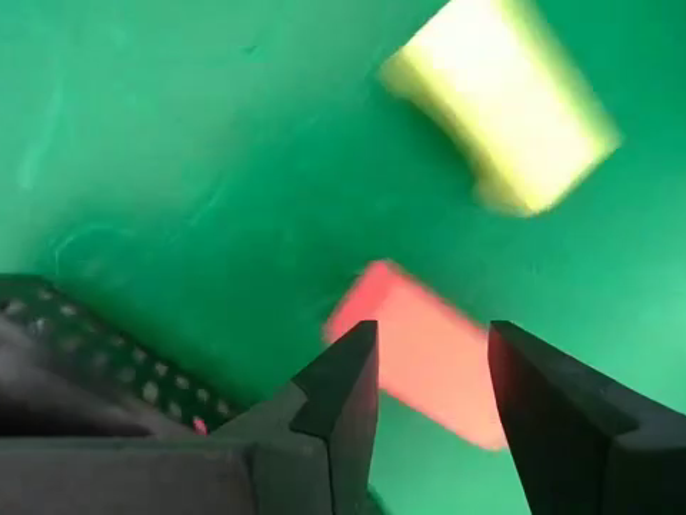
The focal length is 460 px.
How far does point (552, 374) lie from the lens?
7.1 cm

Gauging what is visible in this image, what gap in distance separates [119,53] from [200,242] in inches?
2.50

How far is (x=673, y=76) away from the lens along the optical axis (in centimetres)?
16.9

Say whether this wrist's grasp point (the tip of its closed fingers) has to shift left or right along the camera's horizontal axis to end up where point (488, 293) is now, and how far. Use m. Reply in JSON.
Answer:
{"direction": "right", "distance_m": 0.038}

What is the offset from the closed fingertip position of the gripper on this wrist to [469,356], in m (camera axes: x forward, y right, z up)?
(0.057, 0.025, -0.016)

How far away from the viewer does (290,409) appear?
0.065 metres

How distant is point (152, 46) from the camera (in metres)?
0.152

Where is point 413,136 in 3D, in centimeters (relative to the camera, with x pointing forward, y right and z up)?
(16.6, 2.6, 4.4)

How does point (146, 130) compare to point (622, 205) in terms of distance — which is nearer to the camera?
point (146, 130)

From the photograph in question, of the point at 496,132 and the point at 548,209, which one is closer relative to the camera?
the point at 496,132

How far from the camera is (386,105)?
0.534 feet

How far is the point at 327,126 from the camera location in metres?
0.163

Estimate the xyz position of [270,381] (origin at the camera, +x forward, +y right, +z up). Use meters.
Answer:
(0.183, -0.028, -0.048)

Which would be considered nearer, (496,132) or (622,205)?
(496,132)

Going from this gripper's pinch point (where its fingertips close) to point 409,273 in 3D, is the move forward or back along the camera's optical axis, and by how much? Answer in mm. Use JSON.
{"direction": "forward", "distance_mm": 71}

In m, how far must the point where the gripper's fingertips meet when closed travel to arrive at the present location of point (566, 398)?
0.046

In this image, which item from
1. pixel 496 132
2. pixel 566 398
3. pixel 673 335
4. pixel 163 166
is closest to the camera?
pixel 566 398

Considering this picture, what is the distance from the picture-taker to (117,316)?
0.171 metres

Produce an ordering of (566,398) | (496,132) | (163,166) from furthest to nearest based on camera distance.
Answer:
(163,166)
(496,132)
(566,398)

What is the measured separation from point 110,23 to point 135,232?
65mm

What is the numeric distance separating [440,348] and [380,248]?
4.3cm

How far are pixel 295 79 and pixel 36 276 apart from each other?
10.8 centimetres

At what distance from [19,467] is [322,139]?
0.139 metres

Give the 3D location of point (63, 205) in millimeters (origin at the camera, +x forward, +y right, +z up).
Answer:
(160, -91, 17)

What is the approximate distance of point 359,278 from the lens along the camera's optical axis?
0.580 ft

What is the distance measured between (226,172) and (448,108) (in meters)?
0.077

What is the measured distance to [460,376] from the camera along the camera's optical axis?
0.164 meters
